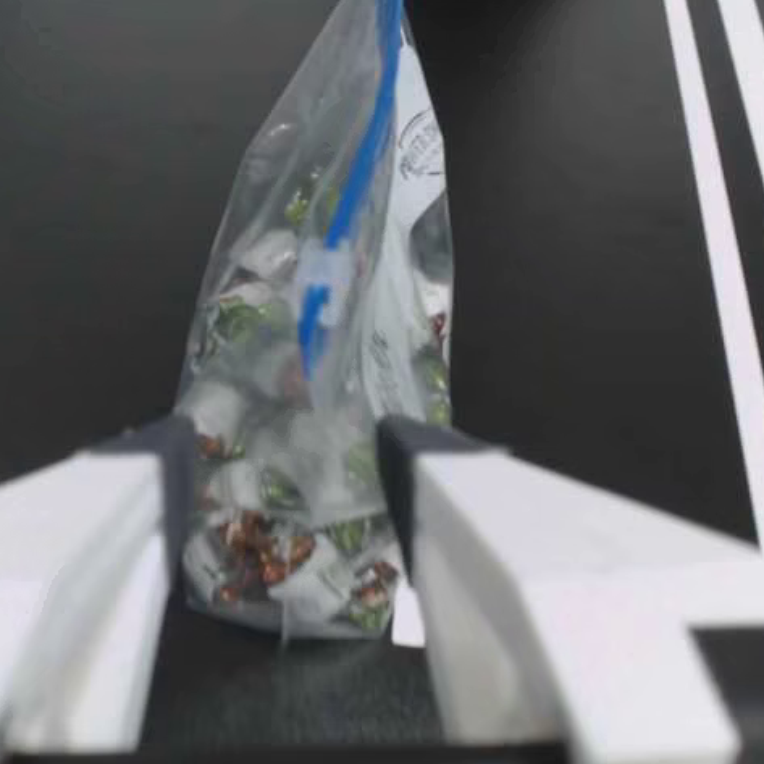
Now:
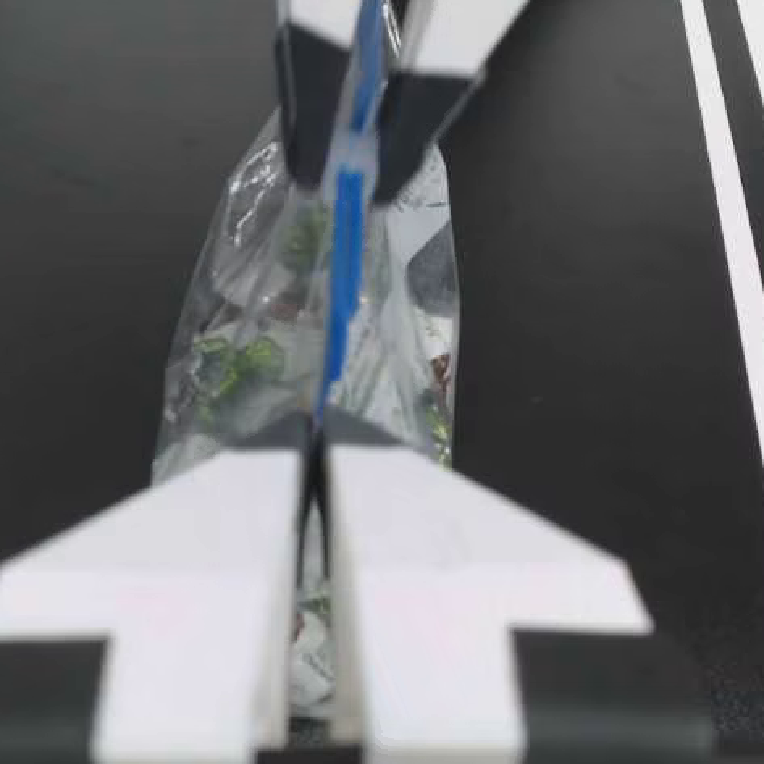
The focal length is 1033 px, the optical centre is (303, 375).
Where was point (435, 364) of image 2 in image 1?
[433, 321]
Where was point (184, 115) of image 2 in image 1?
[198, 103]
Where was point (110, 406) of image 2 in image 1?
[134, 364]
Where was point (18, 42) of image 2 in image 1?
[42, 38]
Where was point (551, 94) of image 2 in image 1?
[541, 83]
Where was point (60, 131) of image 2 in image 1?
[83, 118]
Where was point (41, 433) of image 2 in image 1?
[71, 389]
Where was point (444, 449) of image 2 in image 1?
[444, 399]
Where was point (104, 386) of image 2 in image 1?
[128, 347]
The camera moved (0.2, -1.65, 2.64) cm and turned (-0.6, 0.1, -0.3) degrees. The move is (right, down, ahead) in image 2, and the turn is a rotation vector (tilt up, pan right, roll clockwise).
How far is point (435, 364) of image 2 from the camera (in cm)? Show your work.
Same point in image 1: (433, 321)
Lens distortion: small
Without the rotation = (433, 321) rotated by (0.6, -0.1, 0.3) degrees = (432, 311)
Disparity in y = 311 − 364 = -53 px
Pixels from centre = 311 − 375 = -64 px
Depth = (focal length × move down − pixels from centre × move ahead) / disparity = (1033 × (-1.65) − (-64) × 2.64) / (-53) = (-1704.45 − (-168.96)) / (-53) = -1535.49 / (-53) = 29.0 cm
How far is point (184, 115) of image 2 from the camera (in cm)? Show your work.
Same point in image 1: (198, 103)
Lens distortion: small
Without the rotation = (198, 103) rotated by (0.6, -0.1, 0.3) degrees = (197, 91)
Disparity in y = 91 − 115 = -24 px
Pixels from centre = 91 − 375 = -284 px
Depth = (focal length × move down − pixels from centre × move ahead) / disparity = (1033 × (-1.65) − (-284) × 2.64) / (-24) = (-1704.45 − (-749.76)) / (-24) = -954.69 / (-24) = 39.8 cm
